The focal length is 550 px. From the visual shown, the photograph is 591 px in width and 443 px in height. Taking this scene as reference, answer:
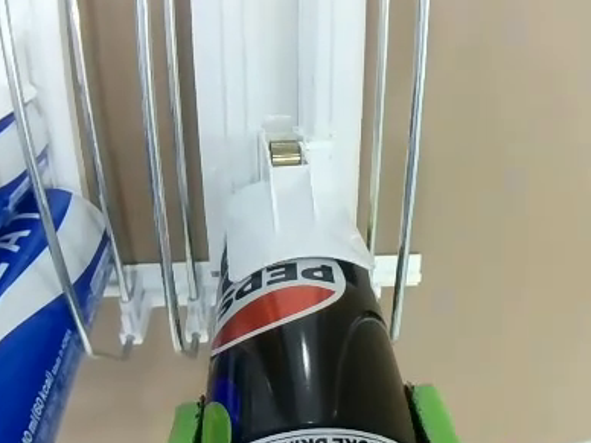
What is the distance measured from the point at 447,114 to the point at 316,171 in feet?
0.202

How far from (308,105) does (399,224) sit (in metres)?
0.072

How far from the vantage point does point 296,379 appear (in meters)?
0.118

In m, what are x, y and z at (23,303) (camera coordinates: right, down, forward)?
(-0.082, 0.023, 0.151)

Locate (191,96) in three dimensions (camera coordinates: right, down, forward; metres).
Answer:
(-0.041, -0.050, 0.213)

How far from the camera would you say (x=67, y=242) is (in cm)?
19.0

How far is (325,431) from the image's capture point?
0.106 meters

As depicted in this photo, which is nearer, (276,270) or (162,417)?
(276,270)

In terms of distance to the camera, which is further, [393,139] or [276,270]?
[393,139]

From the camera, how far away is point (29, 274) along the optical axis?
16.1cm

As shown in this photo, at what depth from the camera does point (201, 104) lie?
0.211 meters

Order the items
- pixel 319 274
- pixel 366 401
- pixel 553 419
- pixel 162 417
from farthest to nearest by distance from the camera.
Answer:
pixel 553 419 → pixel 162 417 → pixel 319 274 → pixel 366 401

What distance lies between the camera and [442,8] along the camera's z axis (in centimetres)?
20.6

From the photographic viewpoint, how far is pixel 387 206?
244mm

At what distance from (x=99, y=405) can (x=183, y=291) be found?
101 millimetres

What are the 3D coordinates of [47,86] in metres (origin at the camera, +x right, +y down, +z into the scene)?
(-0.099, -0.056, 0.202)

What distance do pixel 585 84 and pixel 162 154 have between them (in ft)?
0.623

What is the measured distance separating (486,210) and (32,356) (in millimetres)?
202

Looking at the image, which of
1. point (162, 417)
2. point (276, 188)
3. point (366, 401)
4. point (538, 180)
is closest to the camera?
point (366, 401)

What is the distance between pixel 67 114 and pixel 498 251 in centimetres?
20.7

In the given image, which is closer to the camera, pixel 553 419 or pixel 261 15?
pixel 261 15

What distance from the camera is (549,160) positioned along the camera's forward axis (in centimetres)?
23.9

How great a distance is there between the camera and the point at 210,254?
24.0 centimetres
